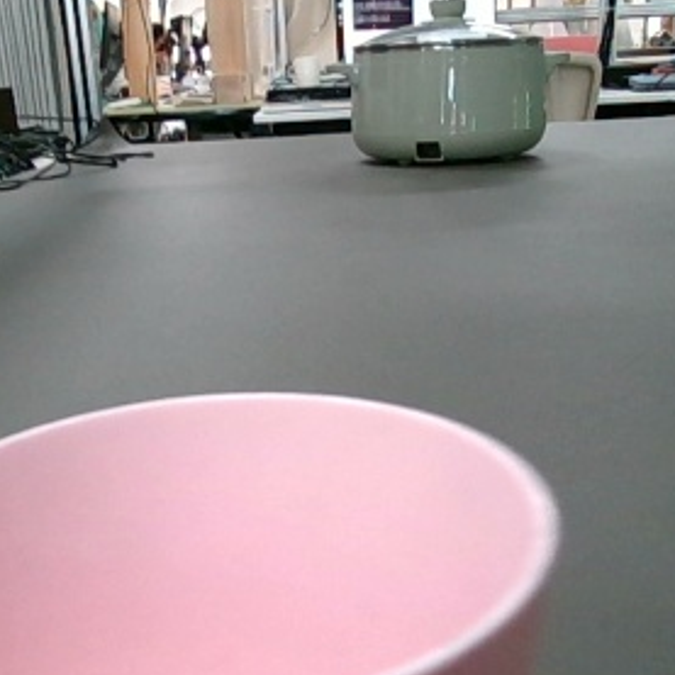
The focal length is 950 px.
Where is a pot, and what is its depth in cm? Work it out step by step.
Pixel: (452, 91)
Edge pixels: (354, 80), (549, 80)
Apparent span = 549 − 354 = 195 px
Real span ≈ 24.0 cm
Distance = focal length × real span / apparent span = 950 × 24.0 / 195 = 116.9 cm
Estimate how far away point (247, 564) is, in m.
0.126
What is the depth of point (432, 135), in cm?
112.1
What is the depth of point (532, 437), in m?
0.329
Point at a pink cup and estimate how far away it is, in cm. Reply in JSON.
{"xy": [186, 656], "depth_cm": 12.8}
